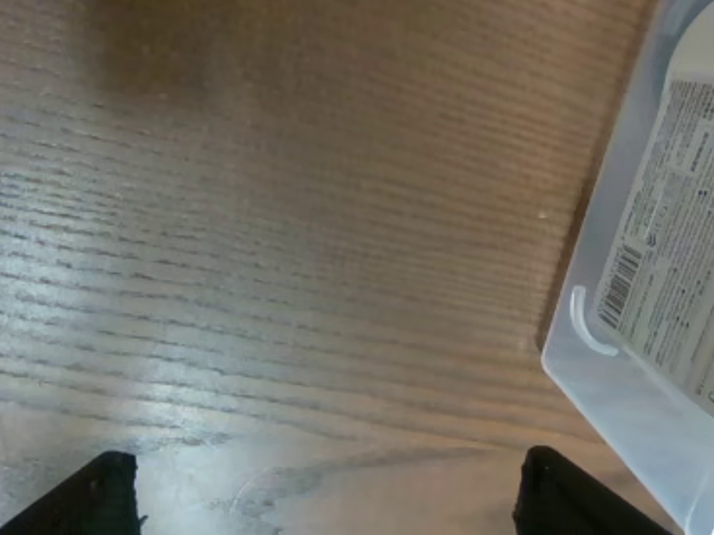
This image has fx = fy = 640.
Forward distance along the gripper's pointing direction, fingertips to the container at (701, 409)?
0.051 metres.

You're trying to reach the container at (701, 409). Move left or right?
Right.

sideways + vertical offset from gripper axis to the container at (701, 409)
Right 0.093 metres and down 0.027 metres.

